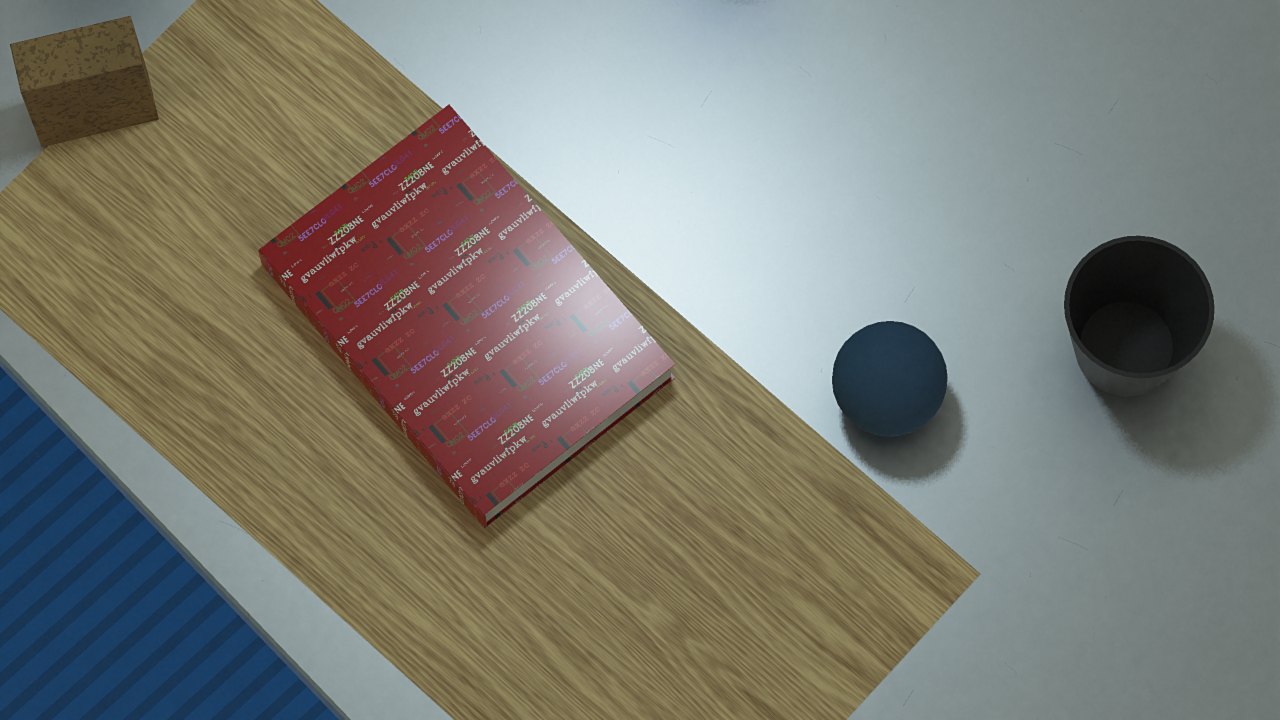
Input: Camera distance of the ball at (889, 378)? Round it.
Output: 2.5 m
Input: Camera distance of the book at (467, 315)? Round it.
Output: 2.5 m
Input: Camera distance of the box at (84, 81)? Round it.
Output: 2.5 m
